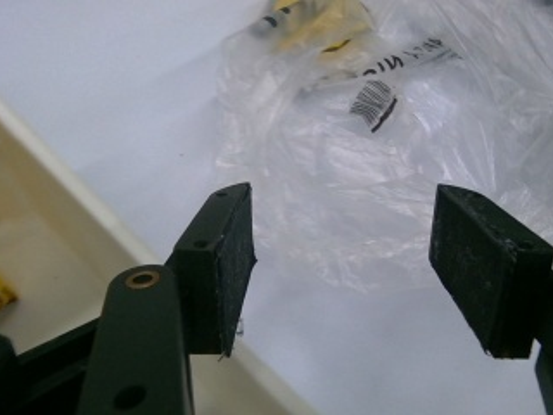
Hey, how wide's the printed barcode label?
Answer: 2.5 cm
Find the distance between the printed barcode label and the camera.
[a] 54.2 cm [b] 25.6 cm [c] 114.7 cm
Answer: b
